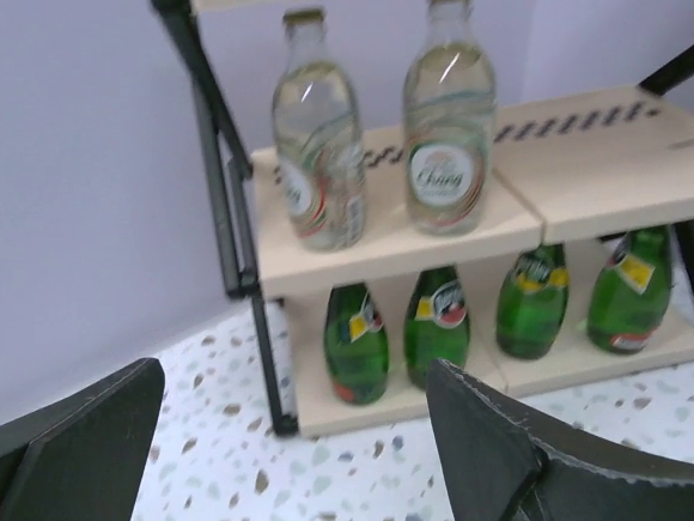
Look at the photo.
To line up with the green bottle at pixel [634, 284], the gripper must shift right.
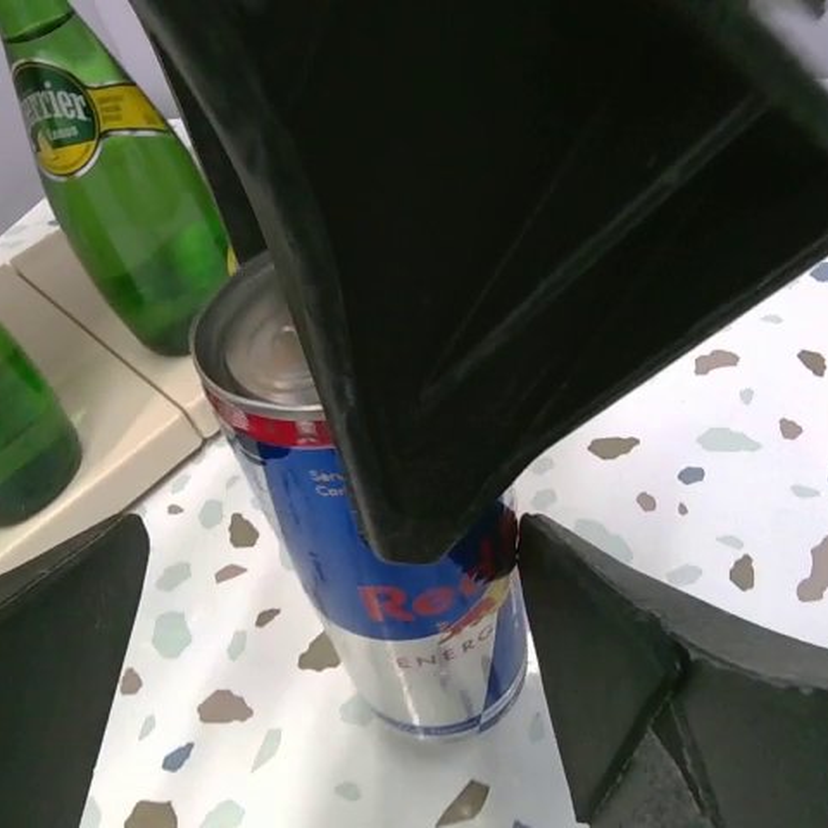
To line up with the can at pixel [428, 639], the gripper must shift right.
